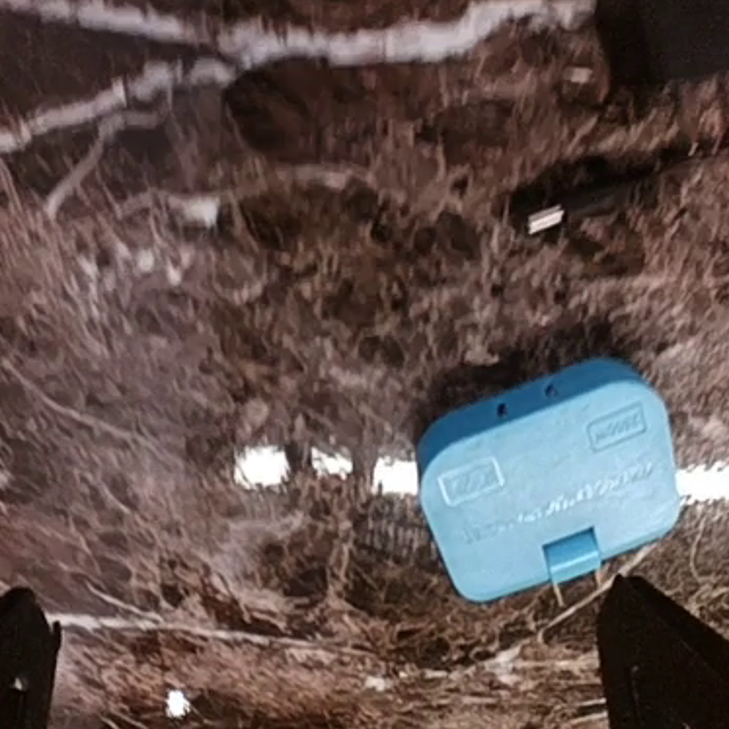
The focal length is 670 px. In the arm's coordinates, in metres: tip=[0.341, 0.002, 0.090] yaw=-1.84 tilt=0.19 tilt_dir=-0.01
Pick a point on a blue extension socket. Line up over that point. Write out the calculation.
Blue extension socket: at (548, 478)
Going straight down, the gripper lands at: (341, 417)
Gap right in the picture ≈ 0.051 m
Gap up in the picture ≈ -0.010 m
Picture right, in the arm's axes = (cos(yaw), sin(yaw)) = (cos(-1.84), sin(-1.84)) = (-0.266, -0.964)
Picture up, in the arm's axes = (-sin(yaw), cos(yaw)) = (0.964, -0.266)
Move = gap right × picture right + gap up × picture up = 0.051 × (-0.266, -0.964) + (-0.010) × (0.964, -0.266) = (-0.023, -0.047) m
Goal = tip + move = (0.341, 0.002) + (-0.023, -0.047) = (0.318, -0.045) m
Distance to move = √((-0.023)² + (-0.047)²) = 0.052 m
Already lined up (within 0.02 m)? 0.052 ≥ 0.02, so no
